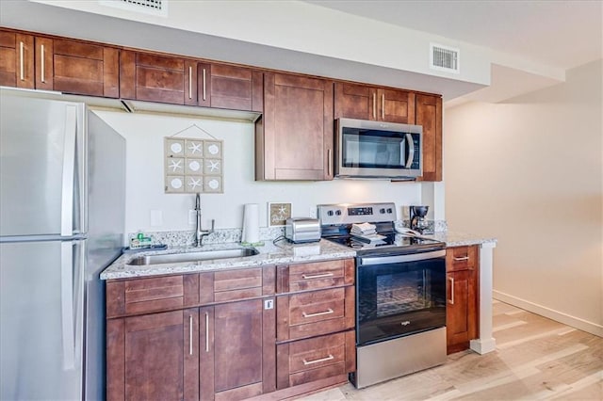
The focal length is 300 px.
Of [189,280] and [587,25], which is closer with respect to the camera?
[189,280]

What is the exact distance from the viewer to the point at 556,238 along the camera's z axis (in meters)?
3.09

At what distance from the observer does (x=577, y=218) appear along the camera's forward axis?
115 inches

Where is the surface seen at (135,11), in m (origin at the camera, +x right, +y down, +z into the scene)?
(-0.86, -0.98, 1.57)

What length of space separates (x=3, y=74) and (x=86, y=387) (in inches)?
65.6

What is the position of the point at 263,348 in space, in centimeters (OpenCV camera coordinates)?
(-23, 91, 184)

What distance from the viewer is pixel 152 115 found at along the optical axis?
7.19 ft

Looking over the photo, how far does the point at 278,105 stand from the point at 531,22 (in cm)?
190

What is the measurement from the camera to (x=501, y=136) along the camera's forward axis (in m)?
3.60

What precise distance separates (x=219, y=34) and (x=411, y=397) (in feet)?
8.29

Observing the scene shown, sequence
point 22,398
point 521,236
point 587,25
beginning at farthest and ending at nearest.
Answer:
point 521,236, point 587,25, point 22,398

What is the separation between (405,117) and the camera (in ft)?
8.59

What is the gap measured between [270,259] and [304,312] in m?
0.42

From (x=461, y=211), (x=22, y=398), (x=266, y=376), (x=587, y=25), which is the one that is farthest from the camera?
(x=461, y=211)

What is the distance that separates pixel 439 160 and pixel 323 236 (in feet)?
4.23

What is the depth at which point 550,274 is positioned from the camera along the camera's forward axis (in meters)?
3.16

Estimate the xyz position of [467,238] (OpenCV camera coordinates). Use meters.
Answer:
(1.40, 0.32, 2.54)

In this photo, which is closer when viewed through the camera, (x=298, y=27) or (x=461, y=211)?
(x=298, y=27)

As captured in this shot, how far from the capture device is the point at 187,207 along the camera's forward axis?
2.29 meters

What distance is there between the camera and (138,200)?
2170 mm

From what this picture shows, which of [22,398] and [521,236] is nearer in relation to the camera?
[22,398]

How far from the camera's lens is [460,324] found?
2443mm

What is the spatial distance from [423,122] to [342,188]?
3.03 feet
